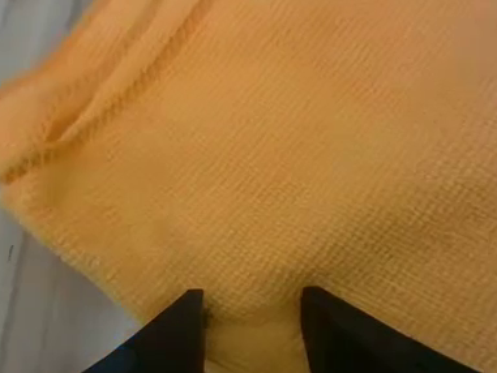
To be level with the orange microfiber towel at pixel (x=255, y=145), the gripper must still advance 2.5 cm.
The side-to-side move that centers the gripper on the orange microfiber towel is 0.2 cm to the right.
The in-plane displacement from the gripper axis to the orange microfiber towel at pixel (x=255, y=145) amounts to 0.2 cm to the right and 3.8 cm up.
